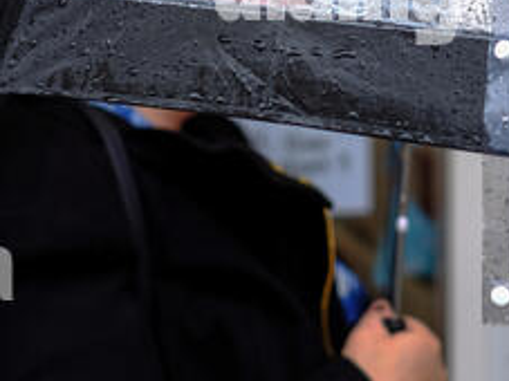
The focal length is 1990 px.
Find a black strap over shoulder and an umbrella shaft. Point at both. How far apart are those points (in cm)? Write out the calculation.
Black strap over shoulder: pixel (133, 220), depth ≈ 157.2 cm
Umbrella shaft: pixel (400, 222), depth ≈ 180.9 cm
Difference across the image ≈ 22.0 cm
Depth difference = 180.9 - 157.2 = 23.7 cm
Total distance = √(difference across the image² + depth difference²) = √(22.0² + 23.7²) = 32.3 cm
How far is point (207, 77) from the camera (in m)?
1.319
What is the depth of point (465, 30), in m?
1.323
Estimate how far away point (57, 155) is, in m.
1.573
